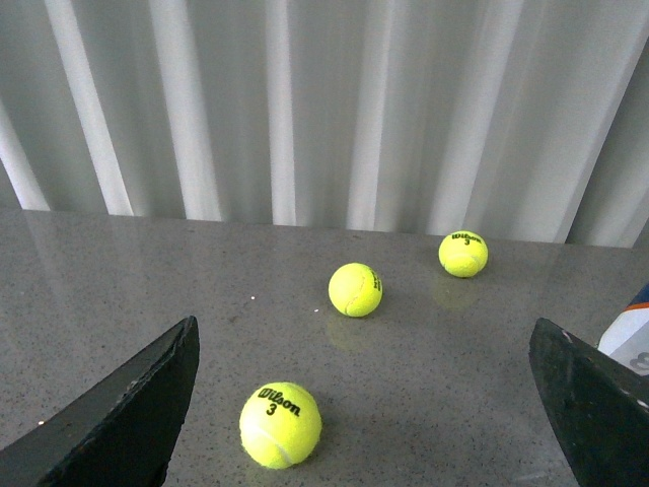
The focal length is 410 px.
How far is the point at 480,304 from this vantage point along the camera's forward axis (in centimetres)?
55.2

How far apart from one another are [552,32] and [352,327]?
1.584 ft

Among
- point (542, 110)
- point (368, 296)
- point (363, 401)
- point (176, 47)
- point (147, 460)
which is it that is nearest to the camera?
point (147, 460)

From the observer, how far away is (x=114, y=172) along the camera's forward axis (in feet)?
2.197

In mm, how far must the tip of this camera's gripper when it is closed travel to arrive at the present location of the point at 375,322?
415

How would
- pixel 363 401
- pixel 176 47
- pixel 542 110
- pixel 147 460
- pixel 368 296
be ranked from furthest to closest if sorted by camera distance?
1. pixel 542 110
2. pixel 176 47
3. pixel 368 296
4. pixel 363 401
5. pixel 147 460

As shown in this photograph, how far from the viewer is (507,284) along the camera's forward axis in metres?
0.598

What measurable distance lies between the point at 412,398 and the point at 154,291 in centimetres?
35.1

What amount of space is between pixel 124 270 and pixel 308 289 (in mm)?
265

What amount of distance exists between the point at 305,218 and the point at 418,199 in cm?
19.8

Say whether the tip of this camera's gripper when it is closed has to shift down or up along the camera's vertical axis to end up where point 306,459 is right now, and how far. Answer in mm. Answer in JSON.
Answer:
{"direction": "down", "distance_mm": 160}

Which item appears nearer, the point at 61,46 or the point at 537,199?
the point at 61,46

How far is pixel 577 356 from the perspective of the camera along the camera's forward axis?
8.3cm

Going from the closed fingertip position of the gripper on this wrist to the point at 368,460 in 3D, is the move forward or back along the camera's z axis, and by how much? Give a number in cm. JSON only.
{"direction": "forward", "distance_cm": 24.9}

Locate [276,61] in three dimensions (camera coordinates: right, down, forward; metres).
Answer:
(-0.067, -0.263, 0.564)

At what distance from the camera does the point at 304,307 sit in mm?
525

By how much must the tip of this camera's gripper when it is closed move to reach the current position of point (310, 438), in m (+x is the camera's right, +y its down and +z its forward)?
(-0.020, 0.132, 0.225)

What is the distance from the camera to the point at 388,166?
64.8 cm

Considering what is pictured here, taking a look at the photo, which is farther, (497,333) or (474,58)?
(474,58)

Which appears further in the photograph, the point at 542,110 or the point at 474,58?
the point at 542,110

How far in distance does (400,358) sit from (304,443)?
172mm

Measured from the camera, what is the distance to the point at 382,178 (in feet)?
2.156

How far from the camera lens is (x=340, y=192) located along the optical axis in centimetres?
69.7

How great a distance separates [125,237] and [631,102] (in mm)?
802

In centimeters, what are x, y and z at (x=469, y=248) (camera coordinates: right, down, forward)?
(20.5, -0.2, 57.3)

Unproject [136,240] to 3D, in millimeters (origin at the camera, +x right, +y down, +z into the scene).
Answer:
(-299, -13, 643)

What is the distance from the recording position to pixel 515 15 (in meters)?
0.525
